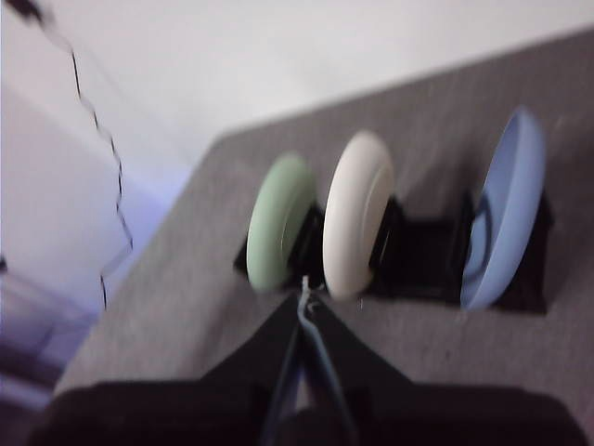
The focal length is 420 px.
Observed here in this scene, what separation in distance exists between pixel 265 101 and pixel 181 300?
0.50m

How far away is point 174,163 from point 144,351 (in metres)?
0.71

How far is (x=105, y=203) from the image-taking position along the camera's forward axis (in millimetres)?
1411

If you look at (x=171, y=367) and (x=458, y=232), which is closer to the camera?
(x=458, y=232)

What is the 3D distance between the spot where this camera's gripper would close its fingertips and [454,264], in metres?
0.36

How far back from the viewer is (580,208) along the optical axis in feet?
1.51

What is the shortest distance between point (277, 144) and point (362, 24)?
12.30 inches

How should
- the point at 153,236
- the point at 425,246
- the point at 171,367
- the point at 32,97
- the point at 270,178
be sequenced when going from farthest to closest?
the point at 32,97 > the point at 153,236 > the point at 171,367 > the point at 425,246 > the point at 270,178

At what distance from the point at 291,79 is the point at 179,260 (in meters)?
0.46

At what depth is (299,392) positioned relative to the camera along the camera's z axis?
0.51 m

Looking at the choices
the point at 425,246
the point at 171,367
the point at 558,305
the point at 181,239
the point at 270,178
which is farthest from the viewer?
the point at 181,239

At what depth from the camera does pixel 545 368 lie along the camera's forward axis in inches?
15.35

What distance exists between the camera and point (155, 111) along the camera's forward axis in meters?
1.16

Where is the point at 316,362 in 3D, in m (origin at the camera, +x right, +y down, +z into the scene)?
(0.003, 0.034, 0.101)

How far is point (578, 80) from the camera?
1.856ft

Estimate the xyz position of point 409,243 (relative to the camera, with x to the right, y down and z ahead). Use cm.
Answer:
(14.1, 3.0, 56.1)

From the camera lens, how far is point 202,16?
0.85m

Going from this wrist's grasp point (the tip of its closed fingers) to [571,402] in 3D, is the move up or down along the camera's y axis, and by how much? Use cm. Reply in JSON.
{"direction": "down", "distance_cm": 13.1}

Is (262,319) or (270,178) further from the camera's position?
(262,319)

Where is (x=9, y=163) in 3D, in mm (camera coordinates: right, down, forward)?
(-944, -188, 1344)

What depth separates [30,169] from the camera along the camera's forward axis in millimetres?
1349

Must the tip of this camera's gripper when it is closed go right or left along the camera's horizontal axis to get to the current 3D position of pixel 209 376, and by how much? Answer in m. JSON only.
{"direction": "left", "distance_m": 0.018}

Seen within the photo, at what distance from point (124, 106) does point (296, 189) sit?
0.86 m

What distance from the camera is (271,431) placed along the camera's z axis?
7.9cm

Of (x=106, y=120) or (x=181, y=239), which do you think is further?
(x=106, y=120)

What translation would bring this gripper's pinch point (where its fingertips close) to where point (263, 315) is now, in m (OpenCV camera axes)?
(-0.064, 0.119, 0.513)

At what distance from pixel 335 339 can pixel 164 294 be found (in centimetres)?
80.3
